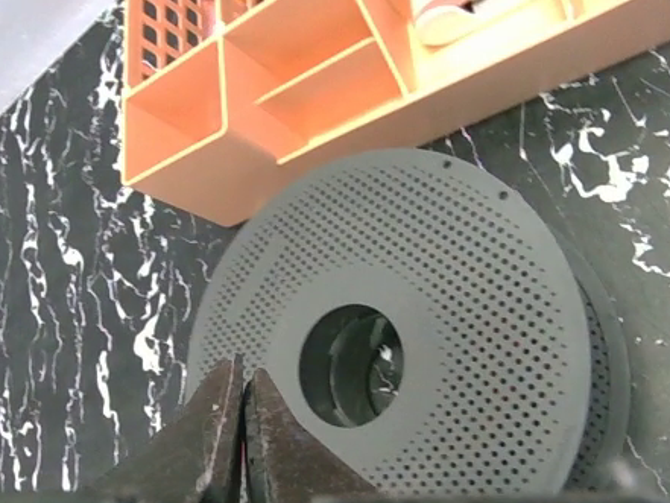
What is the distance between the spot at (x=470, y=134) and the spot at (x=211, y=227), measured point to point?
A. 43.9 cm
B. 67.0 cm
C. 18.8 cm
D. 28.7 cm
C
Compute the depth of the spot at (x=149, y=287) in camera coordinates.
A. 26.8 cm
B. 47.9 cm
B
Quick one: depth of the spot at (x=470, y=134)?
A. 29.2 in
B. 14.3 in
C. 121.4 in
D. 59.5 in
B
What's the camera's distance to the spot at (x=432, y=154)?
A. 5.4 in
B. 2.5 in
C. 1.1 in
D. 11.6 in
D
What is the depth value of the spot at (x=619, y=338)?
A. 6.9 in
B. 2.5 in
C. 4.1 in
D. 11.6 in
D
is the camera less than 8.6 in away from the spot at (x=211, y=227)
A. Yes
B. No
B
